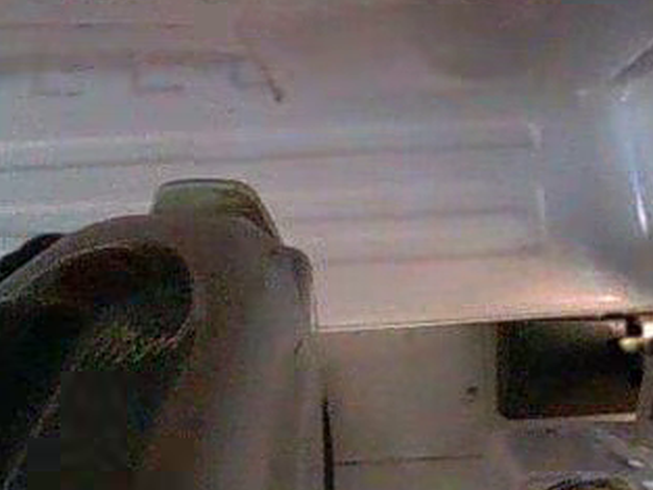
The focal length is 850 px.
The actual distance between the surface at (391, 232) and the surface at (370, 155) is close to 1.6 inches.
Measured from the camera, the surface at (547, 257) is 16.9 inches away.
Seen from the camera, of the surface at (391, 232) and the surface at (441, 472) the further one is the surface at (441, 472).
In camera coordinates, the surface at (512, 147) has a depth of 16.8 inches.
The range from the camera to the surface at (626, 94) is 16.0 inches.
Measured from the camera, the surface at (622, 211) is 16.5 inches away.
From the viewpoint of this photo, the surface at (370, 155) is 17.0 inches away.
